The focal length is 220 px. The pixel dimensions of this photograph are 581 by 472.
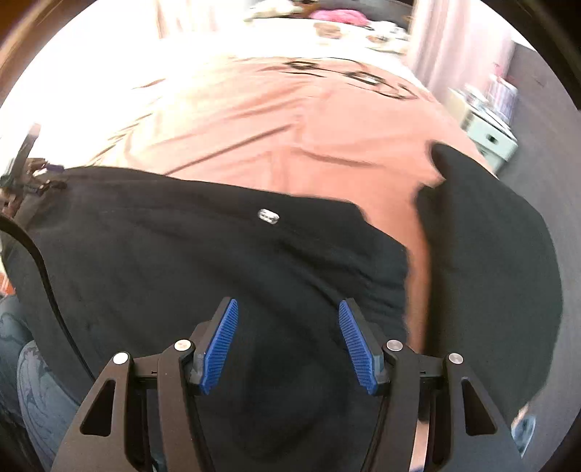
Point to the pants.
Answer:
[218,261]

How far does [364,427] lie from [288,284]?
0.109 m

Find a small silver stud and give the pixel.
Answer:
(267, 216)

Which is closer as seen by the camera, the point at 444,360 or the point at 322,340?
the point at 444,360

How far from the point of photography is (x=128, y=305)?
0.131 metres

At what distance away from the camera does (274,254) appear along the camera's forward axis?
15.5 cm

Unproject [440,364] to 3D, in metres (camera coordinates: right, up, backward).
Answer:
(0.057, -0.048, -0.062)

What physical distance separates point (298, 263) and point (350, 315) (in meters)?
0.064

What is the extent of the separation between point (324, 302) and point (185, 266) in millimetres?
100

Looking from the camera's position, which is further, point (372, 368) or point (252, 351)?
point (252, 351)

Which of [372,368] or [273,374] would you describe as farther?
[273,374]

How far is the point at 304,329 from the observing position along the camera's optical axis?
134 millimetres

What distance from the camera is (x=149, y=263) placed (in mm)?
148

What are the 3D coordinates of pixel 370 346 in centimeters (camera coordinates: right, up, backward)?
(2.9, -3.9, -7.3)

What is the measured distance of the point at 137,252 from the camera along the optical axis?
15.2 cm

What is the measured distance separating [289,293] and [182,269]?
0.078 m

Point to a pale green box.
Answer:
[490, 136]

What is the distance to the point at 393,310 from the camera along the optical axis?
14.1cm

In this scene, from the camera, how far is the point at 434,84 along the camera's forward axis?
0.933 metres

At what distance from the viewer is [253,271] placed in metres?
0.148
